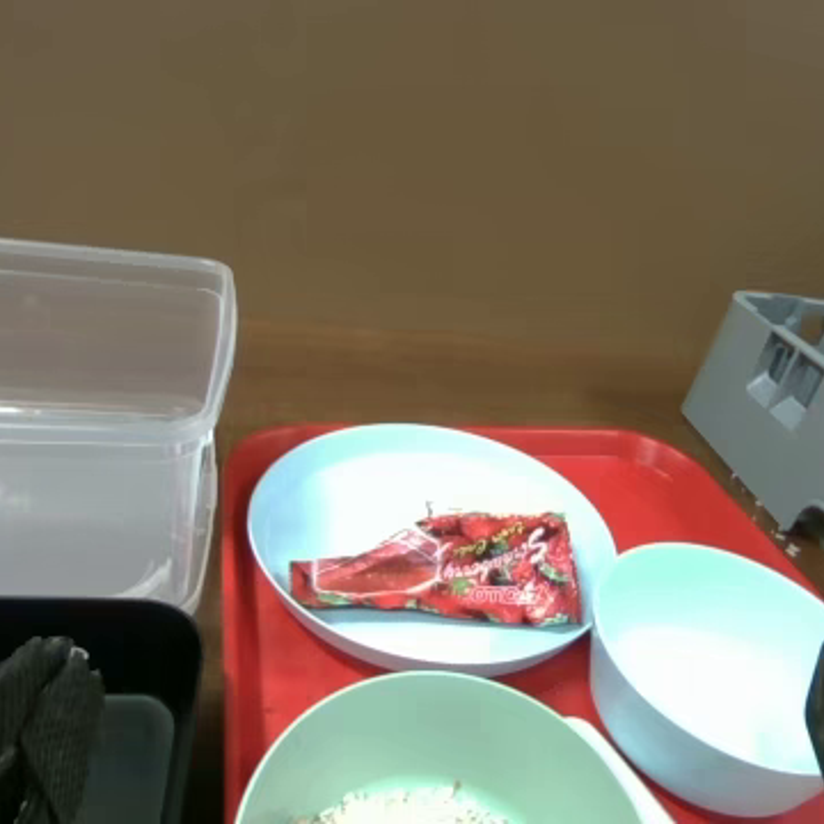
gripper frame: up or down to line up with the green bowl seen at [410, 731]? down
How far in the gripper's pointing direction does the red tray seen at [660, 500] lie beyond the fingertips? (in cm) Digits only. 32.3
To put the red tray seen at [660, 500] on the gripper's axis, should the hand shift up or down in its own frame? down
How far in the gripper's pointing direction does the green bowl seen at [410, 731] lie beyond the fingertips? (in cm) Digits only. 11.1
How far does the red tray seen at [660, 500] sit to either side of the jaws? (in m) right by 0.128
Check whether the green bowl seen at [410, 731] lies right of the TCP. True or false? false
